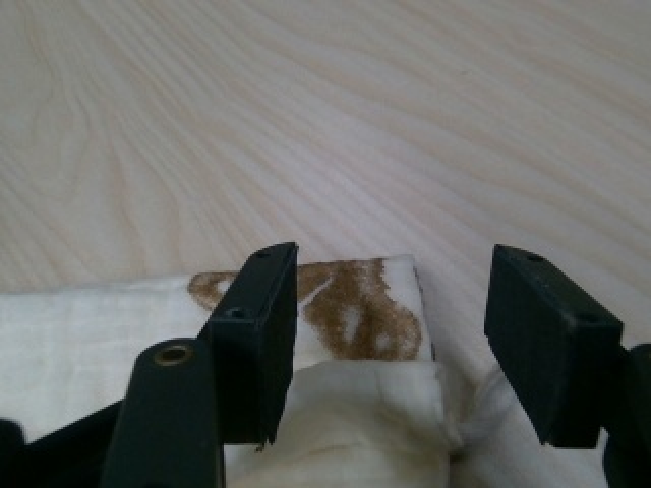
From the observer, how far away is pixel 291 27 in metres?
0.209

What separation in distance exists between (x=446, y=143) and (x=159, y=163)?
0.112m

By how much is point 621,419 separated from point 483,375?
6.4cm

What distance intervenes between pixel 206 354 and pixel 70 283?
11.6 centimetres

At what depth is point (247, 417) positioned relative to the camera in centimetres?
7.0

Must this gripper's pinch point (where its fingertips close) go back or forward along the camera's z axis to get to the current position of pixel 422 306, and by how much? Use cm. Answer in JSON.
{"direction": "forward", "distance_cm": 1.9}

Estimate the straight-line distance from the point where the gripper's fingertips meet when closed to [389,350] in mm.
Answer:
28

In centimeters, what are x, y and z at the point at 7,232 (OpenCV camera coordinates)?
(-11.9, -0.4, 17.2)

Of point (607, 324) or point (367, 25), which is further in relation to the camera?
point (367, 25)

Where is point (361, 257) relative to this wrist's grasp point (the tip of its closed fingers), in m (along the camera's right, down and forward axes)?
(-0.003, -0.002, 0.036)

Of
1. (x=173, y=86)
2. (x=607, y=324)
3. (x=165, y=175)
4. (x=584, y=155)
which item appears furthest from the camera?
(x=173, y=86)

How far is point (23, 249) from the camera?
6.58 inches

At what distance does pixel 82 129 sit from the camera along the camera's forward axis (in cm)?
19.4

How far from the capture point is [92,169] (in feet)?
0.596

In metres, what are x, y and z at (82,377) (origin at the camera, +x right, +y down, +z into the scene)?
(-0.075, 0.041, 0.141)

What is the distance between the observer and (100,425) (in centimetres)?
6.6

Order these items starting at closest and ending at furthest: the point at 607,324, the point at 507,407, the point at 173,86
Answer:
the point at 607,324
the point at 507,407
the point at 173,86

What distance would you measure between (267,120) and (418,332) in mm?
107

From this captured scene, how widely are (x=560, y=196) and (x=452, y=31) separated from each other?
94 mm

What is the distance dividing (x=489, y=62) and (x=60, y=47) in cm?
20.5

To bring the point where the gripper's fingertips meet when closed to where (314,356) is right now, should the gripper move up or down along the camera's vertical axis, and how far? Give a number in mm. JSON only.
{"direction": "down", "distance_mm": 27}

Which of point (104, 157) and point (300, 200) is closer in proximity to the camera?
point (300, 200)

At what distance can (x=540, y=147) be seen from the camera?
0.159 m

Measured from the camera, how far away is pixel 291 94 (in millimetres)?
188

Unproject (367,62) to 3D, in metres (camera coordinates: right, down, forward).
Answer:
(0.018, -0.079, 0.191)

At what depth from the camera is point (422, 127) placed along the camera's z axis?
17.0 cm
